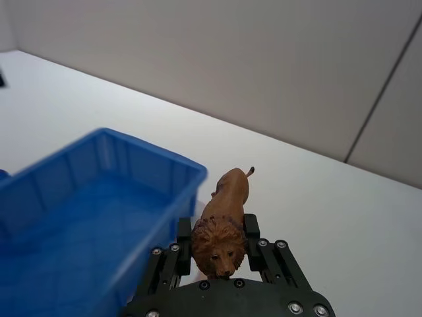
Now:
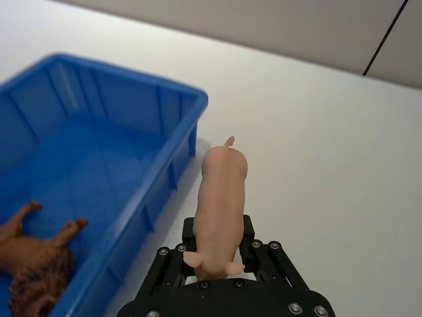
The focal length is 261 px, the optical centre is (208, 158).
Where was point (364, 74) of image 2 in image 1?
[345, 162]
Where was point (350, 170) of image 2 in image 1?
[320, 242]
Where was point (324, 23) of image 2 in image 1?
[311, 119]
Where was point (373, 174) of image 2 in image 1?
[340, 247]
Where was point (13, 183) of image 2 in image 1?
[52, 221]
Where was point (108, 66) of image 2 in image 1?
[138, 141]
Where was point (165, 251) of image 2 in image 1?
on the gripper
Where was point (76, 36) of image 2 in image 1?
[115, 109]
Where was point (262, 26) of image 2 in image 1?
[263, 115]
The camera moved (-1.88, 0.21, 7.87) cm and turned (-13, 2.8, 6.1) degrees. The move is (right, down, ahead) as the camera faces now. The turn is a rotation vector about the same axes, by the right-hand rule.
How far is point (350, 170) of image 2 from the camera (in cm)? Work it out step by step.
In image 1: (320, 242)
Lens distortion: small
Corrected for the turn = (320, 242) rotated by (13, -2.8, -6.1) degrees = (306, 168)
Disparity in x = 306 − 350 = -44 px
Pixels from centre = 306 − 208 = 98 px
Depth = (focal length × move right − pixels from centre × move ahead) ÷ disparity = (261 × (-1.88) − 98 × 7.87) ÷ (-44) = (-490.68 − 771.26) ÷ (-44) = -1261.94 ÷ (-44) = 28.7 cm
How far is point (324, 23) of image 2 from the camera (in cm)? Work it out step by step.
In image 1: (311, 119)
Lens distortion: small
Corrected for the turn = (311, 119) rotated by (13, -2.8, -6.1) degrees = (295, 46)
Disparity in x = 295 − 324 = -29 px
Pixels from centre = 295 − 208 = 87 px
Depth = (focal length × move right − pixels from centre × move ahead) ÷ disparity = (261 × (-1.88) − 87 × 7.87) ÷ (-29) = (-490.68 − 684.69) ÷ (-29) = -1175.37 ÷ (-29) = 40.5 cm
